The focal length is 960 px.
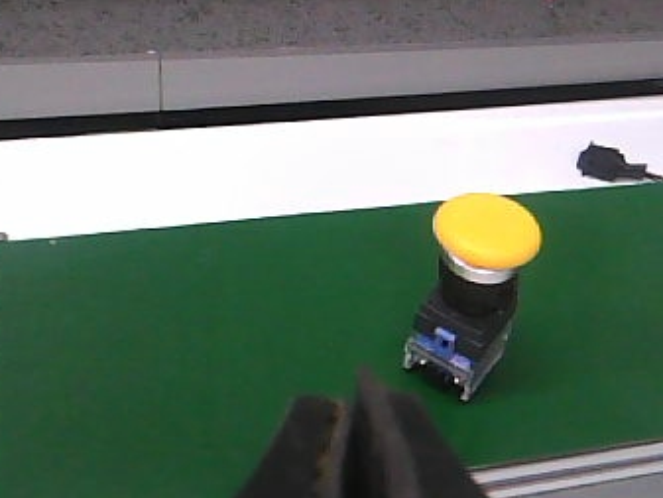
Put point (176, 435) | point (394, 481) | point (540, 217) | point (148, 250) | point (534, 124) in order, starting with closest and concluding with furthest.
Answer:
point (394, 481) < point (176, 435) < point (148, 250) < point (540, 217) < point (534, 124)

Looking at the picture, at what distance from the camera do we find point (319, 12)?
0.569m

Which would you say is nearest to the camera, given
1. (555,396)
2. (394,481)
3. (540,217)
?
(394,481)

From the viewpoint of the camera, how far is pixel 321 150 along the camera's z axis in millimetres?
603

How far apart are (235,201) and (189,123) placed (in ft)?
0.293

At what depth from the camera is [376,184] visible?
58.2 centimetres

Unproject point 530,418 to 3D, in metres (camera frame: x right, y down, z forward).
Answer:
(0.076, 0.065, 0.371)

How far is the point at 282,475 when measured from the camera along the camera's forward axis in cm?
9.6

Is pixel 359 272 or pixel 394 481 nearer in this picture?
pixel 394 481

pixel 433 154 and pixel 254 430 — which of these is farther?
pixel 433 154

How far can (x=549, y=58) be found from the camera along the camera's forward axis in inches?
25.46

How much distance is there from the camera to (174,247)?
0.425 metres

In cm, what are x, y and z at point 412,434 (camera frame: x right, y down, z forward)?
(0.9, 2.0, 10.7)

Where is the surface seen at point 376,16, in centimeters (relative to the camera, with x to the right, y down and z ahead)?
(2.7, -14.0, 58.0)

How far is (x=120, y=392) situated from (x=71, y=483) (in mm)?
41

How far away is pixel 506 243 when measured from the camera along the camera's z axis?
328 mm

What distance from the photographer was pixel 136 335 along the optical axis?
38.6 cm

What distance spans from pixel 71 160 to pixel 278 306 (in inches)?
8.93

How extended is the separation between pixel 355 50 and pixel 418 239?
19.7 cm

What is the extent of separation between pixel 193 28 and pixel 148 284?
0.207 m

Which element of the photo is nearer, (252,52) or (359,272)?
(359,272)

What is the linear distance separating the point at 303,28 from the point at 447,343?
27.9cm

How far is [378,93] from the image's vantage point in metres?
0.635
